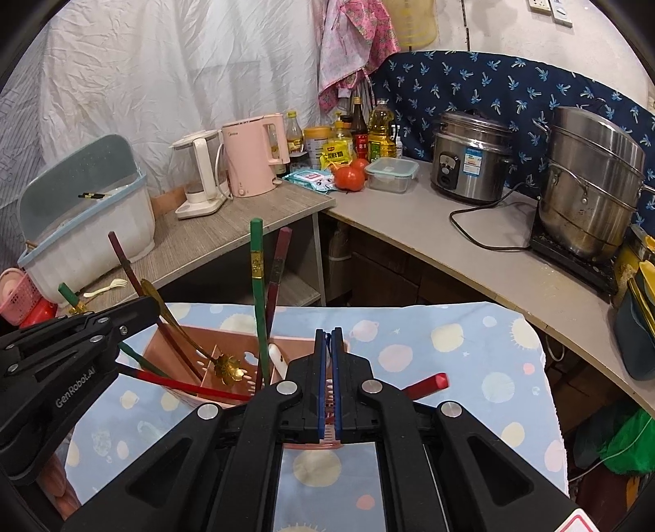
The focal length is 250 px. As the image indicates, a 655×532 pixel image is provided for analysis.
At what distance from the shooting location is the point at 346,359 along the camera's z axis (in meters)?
0.097

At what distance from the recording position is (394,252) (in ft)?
2.342

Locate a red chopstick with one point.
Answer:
[426,385]

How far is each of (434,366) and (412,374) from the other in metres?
0.032

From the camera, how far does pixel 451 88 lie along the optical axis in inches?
27.11

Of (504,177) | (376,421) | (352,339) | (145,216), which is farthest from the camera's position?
(504,177)

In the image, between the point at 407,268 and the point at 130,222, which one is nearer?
the point at 130,222

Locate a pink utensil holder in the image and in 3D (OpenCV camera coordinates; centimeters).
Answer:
[172,348], at (-16.5, 7.7, 22.2)

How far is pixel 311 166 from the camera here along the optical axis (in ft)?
2.825

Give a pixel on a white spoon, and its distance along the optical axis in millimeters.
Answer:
[278,360], 198 millimeters

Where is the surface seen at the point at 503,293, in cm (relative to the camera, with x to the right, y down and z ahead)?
(31.3, 3.2, 37.9)

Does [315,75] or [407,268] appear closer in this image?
[407,268]

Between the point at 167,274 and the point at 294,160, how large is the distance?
58.5cm

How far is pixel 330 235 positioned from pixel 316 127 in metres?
0.398

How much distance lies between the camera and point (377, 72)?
2.876 feet

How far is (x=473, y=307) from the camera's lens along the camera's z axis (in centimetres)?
36.9

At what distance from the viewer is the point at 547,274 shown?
40.0 cm

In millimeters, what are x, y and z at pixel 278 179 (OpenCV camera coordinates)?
(-171, -320, 795)

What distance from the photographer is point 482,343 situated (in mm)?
308

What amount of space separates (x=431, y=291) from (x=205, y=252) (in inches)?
21.02
